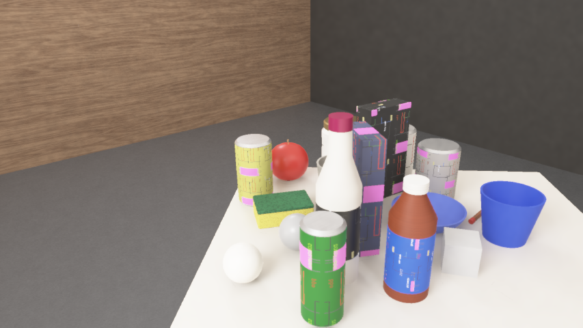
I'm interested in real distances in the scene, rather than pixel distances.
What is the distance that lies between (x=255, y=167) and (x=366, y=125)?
22.5 centimetres

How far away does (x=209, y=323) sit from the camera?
1.740 feet

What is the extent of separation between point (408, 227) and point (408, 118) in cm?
32.6

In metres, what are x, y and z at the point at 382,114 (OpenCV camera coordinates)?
(0.157, -0.085, 0.751)

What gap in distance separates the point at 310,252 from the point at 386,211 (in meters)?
0.333

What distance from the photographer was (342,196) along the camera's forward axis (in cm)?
53.8

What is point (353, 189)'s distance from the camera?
541 mm

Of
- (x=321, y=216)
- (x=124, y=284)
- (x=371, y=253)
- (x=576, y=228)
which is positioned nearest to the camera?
(x=321, y=216)

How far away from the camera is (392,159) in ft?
2.633

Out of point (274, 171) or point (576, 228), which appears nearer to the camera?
point (576, 228)

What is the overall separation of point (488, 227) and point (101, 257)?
1966mm

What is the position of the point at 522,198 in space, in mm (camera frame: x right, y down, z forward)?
(369, 55, 695)

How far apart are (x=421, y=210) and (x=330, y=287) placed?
0.462ft

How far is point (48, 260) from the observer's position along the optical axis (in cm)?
213.3

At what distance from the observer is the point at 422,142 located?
78.4 cm

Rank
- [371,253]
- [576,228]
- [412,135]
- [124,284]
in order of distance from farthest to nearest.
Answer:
[124,284] → [412,135] → [576,228] → [371,253]

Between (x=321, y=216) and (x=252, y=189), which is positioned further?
(x=252, y=189)

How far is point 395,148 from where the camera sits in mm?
796

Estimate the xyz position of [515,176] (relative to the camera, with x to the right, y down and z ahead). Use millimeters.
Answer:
(467, 25, 907)

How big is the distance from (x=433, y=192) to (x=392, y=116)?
15.4cm

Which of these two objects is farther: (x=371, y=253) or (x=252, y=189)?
(x=252, y=189)

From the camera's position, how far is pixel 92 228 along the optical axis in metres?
2.405

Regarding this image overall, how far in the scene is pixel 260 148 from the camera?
29.88 inches
